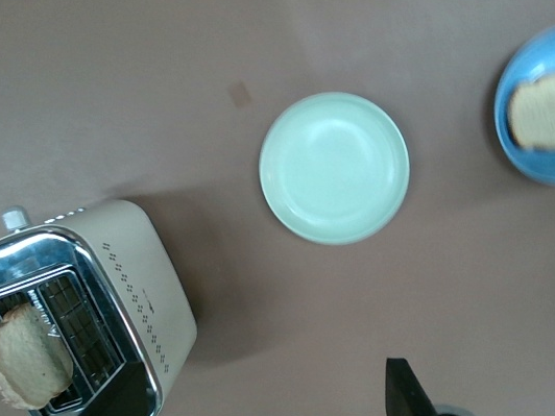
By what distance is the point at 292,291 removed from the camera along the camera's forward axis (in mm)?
599

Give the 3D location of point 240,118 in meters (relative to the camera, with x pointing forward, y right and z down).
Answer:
(0.557, -0.050, -0.122)

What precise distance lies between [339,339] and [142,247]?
319 millimetres

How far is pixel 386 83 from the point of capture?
53.7 cm

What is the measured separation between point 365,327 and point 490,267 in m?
0.20

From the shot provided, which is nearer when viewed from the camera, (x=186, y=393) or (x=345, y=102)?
(x=345, y=102)

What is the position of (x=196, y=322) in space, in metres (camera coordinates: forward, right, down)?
(0.617, -0.123, 0.175)

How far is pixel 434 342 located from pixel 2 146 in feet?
2.27

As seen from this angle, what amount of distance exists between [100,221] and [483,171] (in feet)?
1.64

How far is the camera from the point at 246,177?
0.57 metres

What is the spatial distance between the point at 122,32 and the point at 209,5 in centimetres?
12.1

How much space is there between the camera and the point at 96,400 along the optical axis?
0.12m

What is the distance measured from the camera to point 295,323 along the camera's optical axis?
1.996 feet

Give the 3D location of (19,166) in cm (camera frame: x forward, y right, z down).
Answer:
(58.6, -36.6, -5.9)

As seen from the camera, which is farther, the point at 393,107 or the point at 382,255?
the point at 382,255

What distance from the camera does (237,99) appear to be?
552 mm

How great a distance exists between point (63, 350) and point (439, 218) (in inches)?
19.62

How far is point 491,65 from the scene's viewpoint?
524mm

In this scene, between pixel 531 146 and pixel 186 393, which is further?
pixel 186 393

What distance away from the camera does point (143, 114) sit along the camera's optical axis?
563mm

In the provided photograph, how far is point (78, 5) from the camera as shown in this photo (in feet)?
1.78
